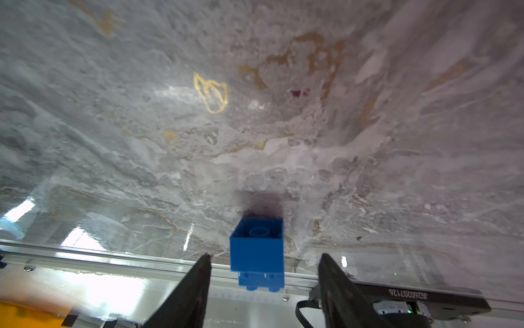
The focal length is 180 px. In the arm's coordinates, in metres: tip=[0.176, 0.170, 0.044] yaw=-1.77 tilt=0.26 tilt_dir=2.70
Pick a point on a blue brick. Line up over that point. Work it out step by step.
Blue brick: pixel (256, 250)
Spot straight below the gripper: (264, 240)
Offset right in the picture ≈ -0.005 m
Offset up in the picture ≈ -0.005 m
Picture right, in the arm's axes = (cos(yaw), sin(yaw)) = (cos(-1.77), sin(-1.77)) = (-0.198, -0.980)
Picture up, in the arm's axes = (-sin(yaw), cos(yaw)) = (0.980, -0.198)
Move = offset right * picture right + offset up * picture up = -0.005 * (-0.198, -0.980) + (-0.005) * (0.980, -0.198) = (-0.004, 0.006) m
Goal = tip + move = (0.176, 0.170) + (-0.004, 0.006) = (0.172, 0.176) m
Length of the move = sqrt((-0.004)^2 + 0.006^2) = 0.007 m
Already lined up (within 0.02 m)? 0.007 < 0.02, so yes
